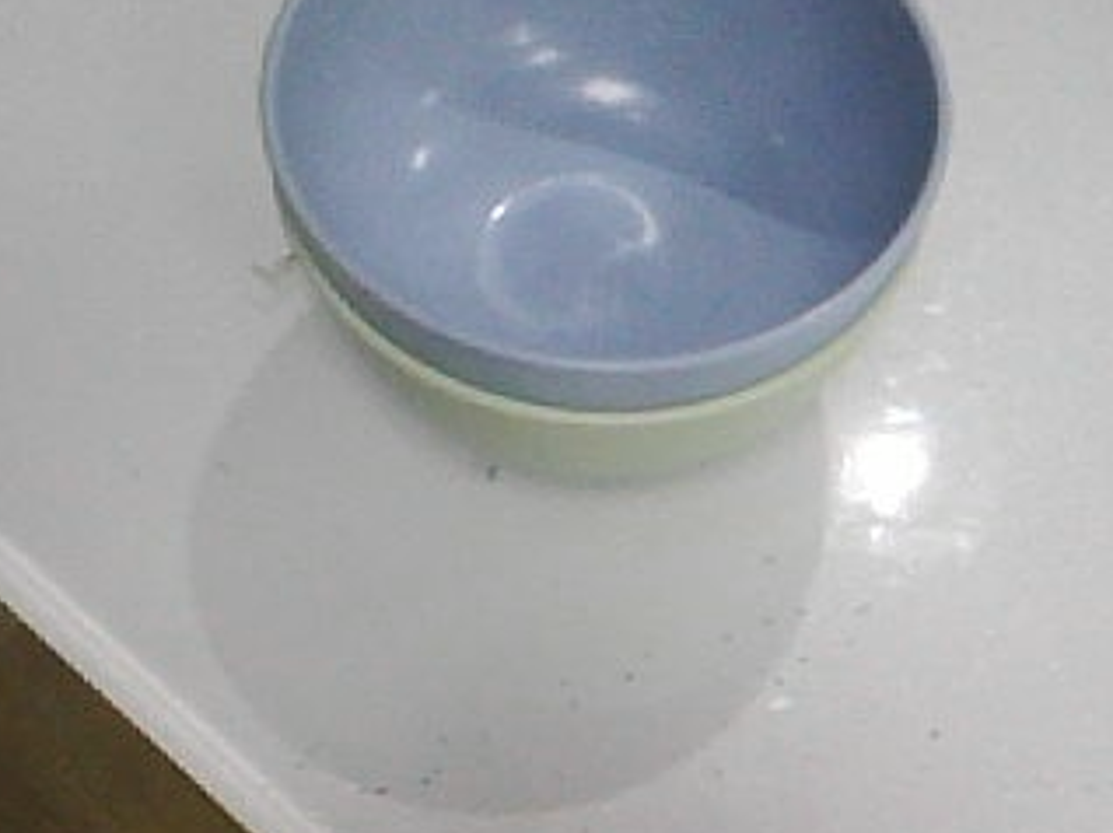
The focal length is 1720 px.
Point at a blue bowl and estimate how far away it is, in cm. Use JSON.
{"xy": [603, 127], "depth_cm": 40.4}
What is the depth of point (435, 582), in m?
0.373
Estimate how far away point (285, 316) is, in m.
0.403
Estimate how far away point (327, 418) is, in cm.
39.1
